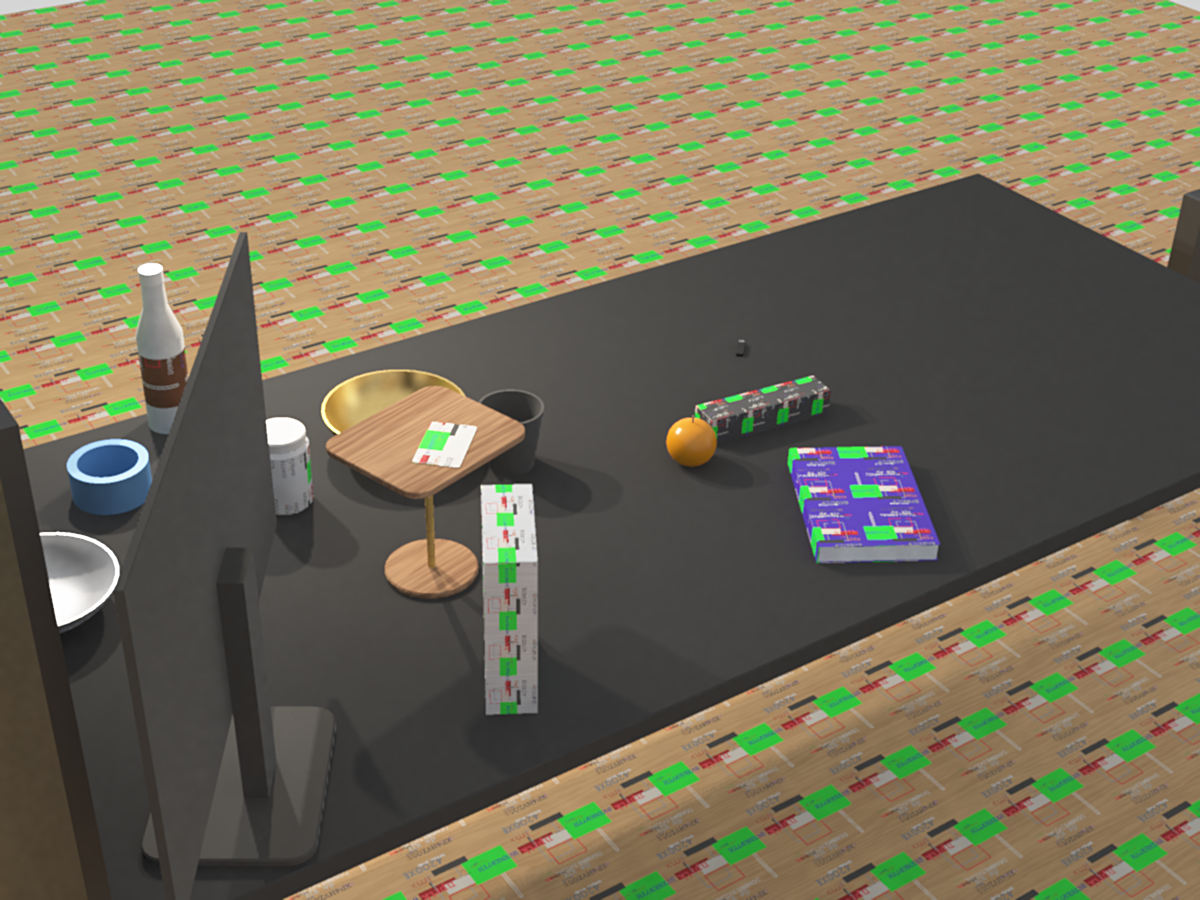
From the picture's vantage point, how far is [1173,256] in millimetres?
3252

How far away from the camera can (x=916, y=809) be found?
9.309ft

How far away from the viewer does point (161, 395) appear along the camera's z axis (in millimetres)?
2228

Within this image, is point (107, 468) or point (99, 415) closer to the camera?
point (107, 468)

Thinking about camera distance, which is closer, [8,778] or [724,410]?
[8,778]

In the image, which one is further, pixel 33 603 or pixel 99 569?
pixel 99 569

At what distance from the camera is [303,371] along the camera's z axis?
2405mm

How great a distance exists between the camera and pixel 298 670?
1.865m

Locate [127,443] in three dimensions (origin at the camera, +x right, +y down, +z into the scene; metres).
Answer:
(-0.602, -0.008, 2.151)

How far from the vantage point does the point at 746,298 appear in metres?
2.621

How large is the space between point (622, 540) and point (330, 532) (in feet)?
1.182

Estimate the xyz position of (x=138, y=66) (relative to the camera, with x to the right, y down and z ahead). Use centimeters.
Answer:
(-154.0, -128.0, 563.7)

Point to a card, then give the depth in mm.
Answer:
(444, 444), 1903 mm

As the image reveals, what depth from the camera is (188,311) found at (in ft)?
13.875

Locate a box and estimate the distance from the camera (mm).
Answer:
(765, 408), 2278 mm

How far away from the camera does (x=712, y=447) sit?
2.199 meters

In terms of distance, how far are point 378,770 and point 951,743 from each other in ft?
4.957

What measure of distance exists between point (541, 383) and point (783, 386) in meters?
0.342

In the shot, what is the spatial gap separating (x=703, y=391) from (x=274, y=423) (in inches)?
24.60
